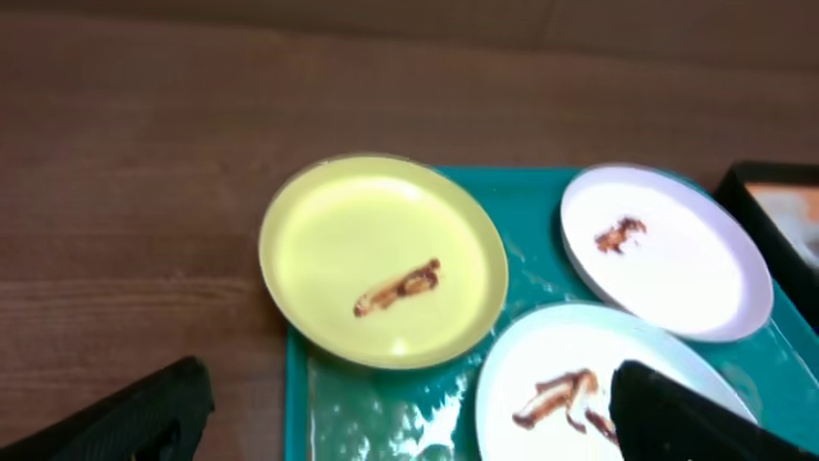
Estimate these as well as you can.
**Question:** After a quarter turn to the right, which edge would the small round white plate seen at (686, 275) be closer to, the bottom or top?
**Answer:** bottom

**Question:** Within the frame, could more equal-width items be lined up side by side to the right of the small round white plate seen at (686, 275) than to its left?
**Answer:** no

